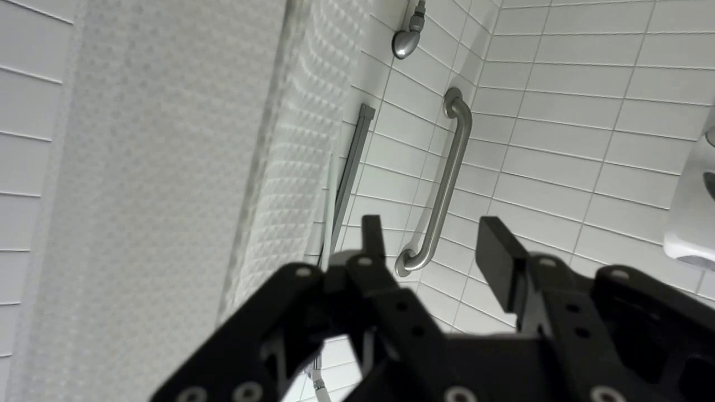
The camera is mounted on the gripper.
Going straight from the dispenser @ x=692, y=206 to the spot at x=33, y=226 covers 1016 millimeters.
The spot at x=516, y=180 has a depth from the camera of 1038 millimeters.
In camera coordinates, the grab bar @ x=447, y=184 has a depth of 1070 millimeters.
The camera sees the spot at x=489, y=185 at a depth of 1082 millimeters.
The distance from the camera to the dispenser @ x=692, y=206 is 719 millimeters.
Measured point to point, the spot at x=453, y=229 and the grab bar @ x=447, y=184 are 142 millimeters apart.
